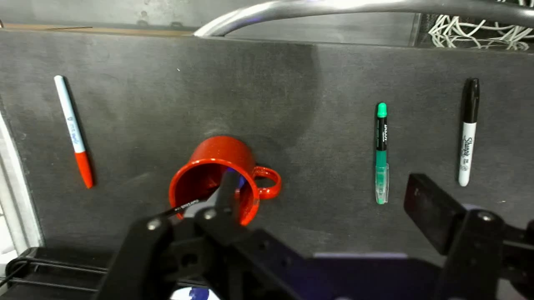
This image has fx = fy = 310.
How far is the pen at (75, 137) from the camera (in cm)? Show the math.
Real size ≈ 14.2 cm
Opposite edges: (58, 75), (90, 187)
Apparent size = √((90 - 58)² + (187 - 75)²) = 116 px
Distance from the camera = focal length · real size / apparent size = 310 · 14.2 / 116 = 37.9 cm
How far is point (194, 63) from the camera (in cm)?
33.8
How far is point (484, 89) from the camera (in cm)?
34.2
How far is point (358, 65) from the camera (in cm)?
33.5
